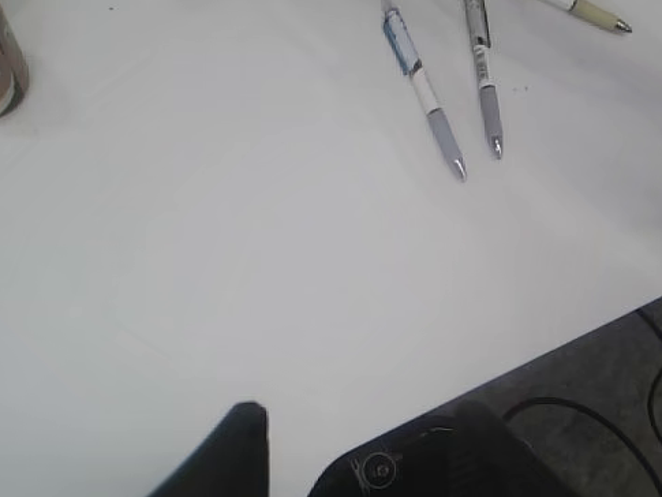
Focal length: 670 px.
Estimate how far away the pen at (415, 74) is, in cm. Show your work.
Real size ≈ 14.7 cm
Edges: (382, 1), (463, 180)
Apparent size = √((463 − 382)² + (180 − 1)²) = 196 px
Depth = focal length × real size ÷ apparent size = 670 × 14.7 ÷ 196 = 50.2 cm
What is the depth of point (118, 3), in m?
0.449
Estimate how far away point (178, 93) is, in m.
0.444
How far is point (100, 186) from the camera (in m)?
0.418
